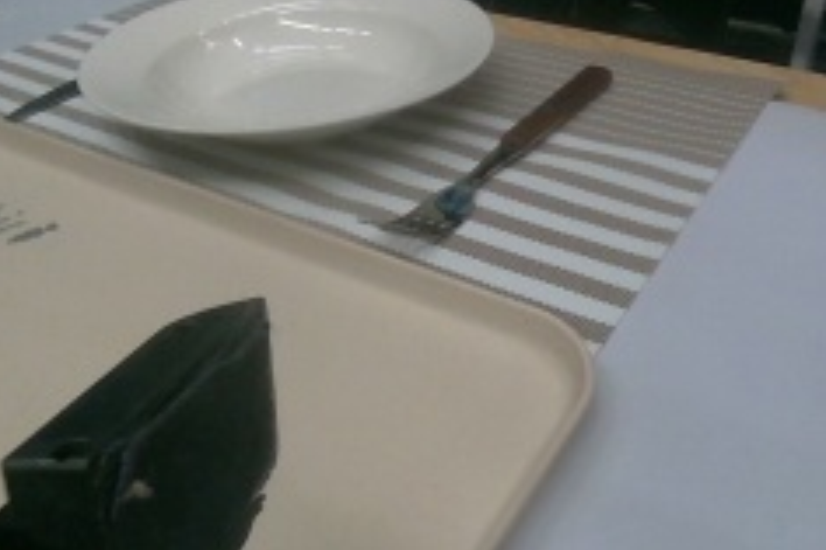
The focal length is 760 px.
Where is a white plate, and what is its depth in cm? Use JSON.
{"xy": [281, 61], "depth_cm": 45.0}
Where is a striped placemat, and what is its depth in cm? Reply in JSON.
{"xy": [565, 239], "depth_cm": 31.8}
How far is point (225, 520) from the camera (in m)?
0.08
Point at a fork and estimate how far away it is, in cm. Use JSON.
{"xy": [449, 204], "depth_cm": 33.7}
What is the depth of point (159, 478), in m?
0.07
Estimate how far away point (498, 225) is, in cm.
32.6
